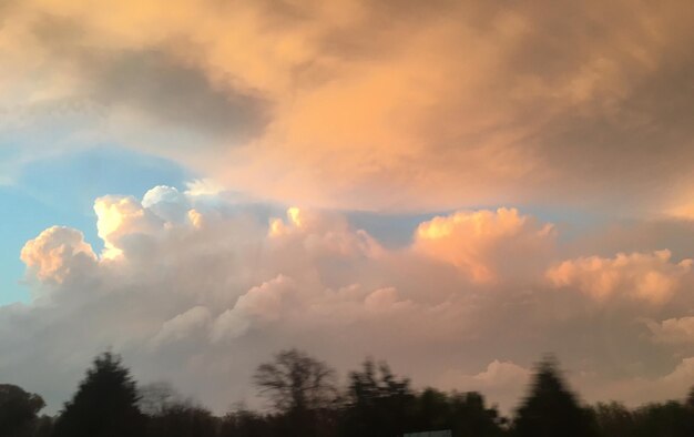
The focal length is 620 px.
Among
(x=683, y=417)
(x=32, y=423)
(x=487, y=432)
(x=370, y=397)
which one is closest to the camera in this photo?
(x=683, y=417)

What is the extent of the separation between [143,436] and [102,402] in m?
4.06

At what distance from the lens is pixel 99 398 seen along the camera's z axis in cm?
4728

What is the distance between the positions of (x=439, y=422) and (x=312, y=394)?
1185 cm

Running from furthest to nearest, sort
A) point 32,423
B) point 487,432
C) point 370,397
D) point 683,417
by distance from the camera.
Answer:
point 32,423 > point 370,397 > point 487,432 > point 683,417

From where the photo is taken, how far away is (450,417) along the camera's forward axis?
133 ft

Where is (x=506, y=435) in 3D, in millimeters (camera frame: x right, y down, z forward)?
(8522, 11611, 33375)

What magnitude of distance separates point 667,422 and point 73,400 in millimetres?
40340

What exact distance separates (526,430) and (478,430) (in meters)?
7.51

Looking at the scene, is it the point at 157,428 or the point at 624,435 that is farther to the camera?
the point at 157,428

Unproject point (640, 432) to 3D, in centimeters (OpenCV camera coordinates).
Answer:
(1499, 1091, 3184)

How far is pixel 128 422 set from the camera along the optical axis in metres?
46.6

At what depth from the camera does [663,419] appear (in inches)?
1209

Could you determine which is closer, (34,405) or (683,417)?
(683,417)

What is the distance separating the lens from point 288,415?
47438mm

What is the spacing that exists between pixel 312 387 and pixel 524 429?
21.9 m

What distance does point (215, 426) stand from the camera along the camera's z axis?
52406 millimetres

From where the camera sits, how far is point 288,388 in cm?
4900

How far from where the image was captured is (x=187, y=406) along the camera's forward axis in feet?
178

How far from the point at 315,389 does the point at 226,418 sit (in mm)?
10021

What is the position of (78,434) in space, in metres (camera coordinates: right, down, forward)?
(-19.41, 15.56, 44.97)

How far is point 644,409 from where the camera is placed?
34.1 metres

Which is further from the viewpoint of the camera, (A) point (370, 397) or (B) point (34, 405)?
(B) point (34, 405)
